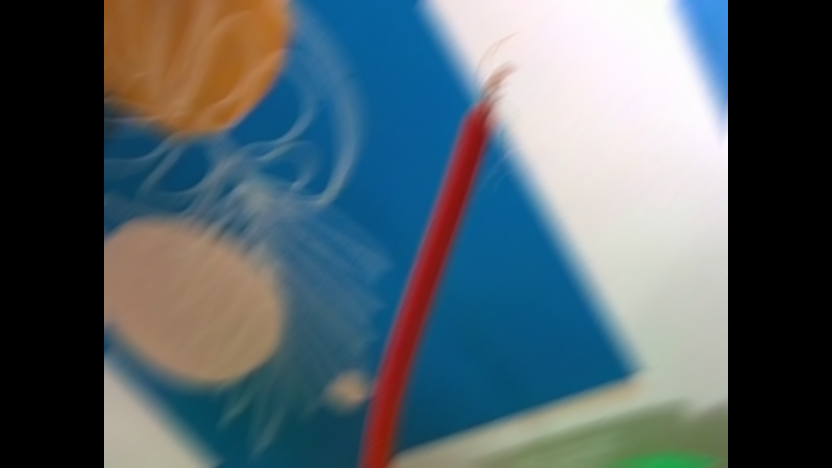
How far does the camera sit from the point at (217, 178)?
As far as I can tell, the point at (217, 178) is 52.9 cm from the camera.
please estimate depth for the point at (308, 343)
The distance from the camera to the point at (308, 343) is 59.7 cm.
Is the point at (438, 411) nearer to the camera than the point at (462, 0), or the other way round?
Between the point at (462, 0) and the point at (438, 411), the one more in the foreground is the point at (462, 0).
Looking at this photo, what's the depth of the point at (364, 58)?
The estimated depth of the point at (364, 58) from the camera is 47.3 cm.
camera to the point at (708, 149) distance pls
The point at (708, 149) appears at a camera distance of 47.6 cm.
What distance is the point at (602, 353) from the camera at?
The photo places the point at (602, 353) at a depth of 56.6 cm.
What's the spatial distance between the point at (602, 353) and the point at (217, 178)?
The distance from the point at (602, 353) to the point at (217, 178) is 32.6 cm.
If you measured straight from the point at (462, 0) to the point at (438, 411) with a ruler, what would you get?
distance from the point at (462, 0) to the point at (438, 411) is roughly 34.0 cm
